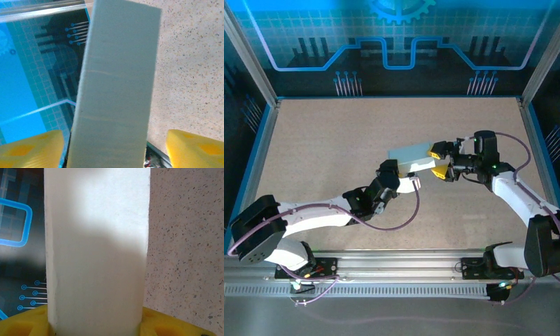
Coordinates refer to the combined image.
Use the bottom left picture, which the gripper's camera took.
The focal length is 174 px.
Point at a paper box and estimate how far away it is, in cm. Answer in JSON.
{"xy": [96, 233], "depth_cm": 6.5}
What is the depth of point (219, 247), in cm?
19.2
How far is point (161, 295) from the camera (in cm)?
25.0
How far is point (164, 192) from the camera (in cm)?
27.5
